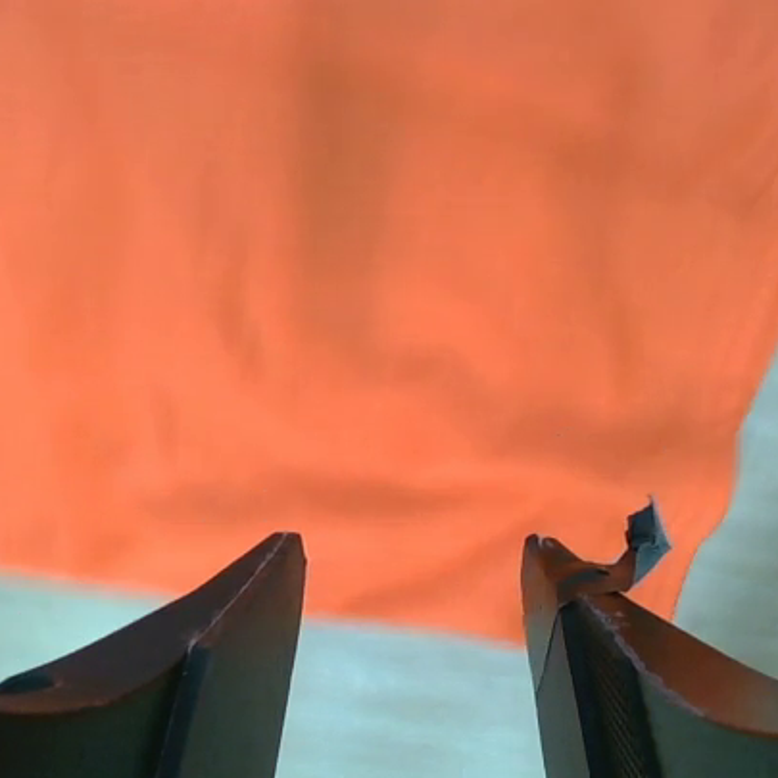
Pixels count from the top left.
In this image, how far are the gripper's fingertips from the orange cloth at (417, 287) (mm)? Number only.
125
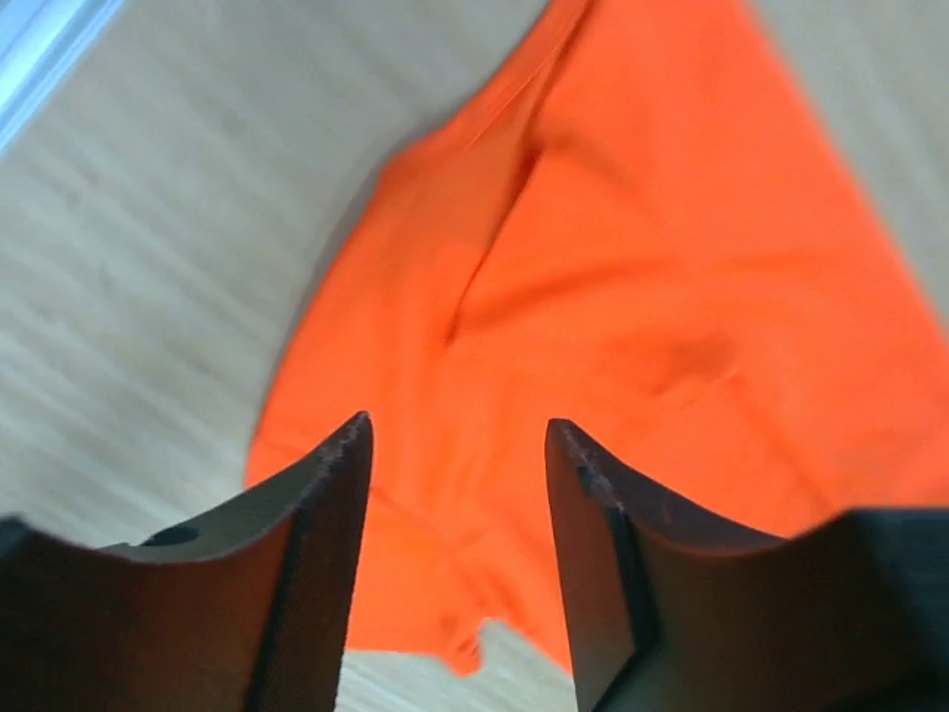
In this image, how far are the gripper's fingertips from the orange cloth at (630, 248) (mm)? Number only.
191
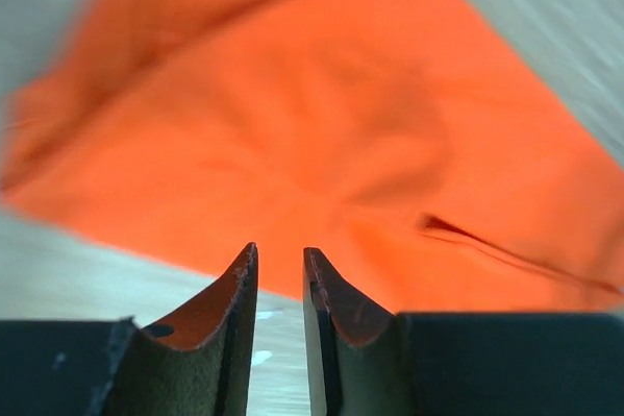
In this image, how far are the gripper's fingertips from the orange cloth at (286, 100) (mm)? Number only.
102
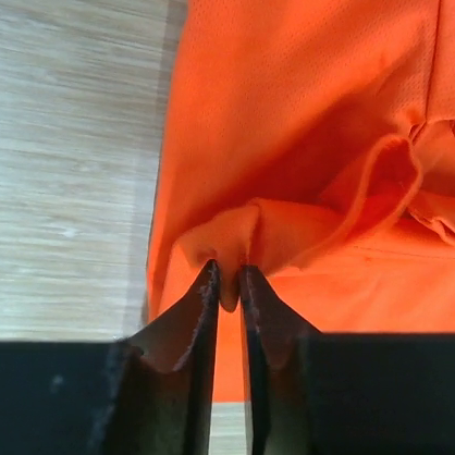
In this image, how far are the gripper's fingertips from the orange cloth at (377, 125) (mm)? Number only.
76
